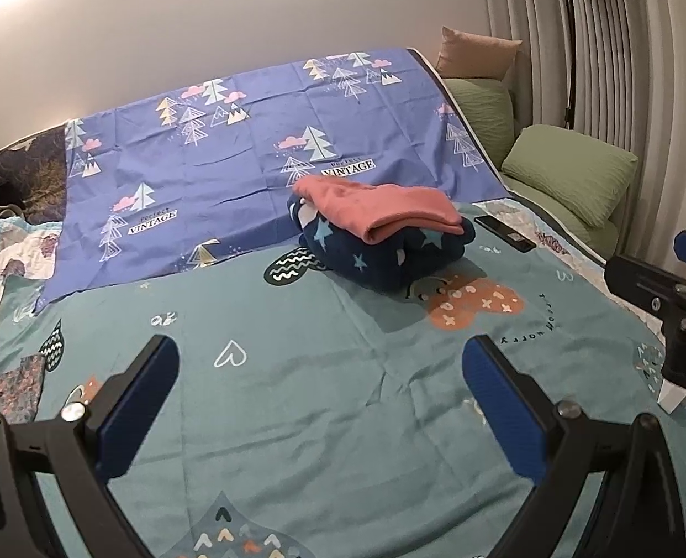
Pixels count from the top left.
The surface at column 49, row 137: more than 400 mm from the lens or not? yes
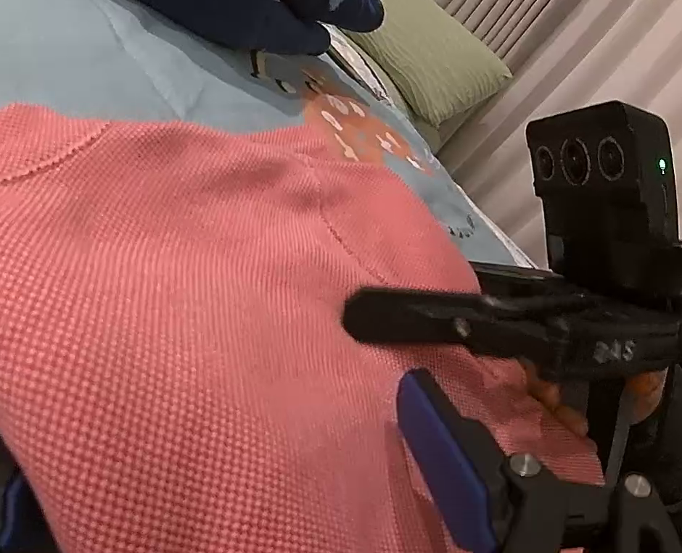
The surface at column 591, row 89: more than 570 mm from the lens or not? yes
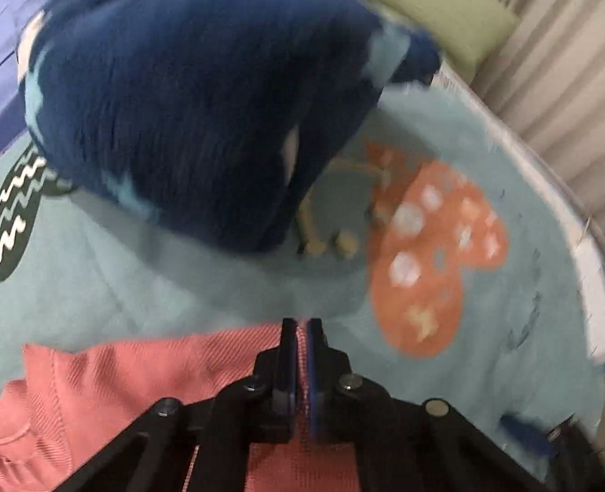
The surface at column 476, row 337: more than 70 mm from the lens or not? yes
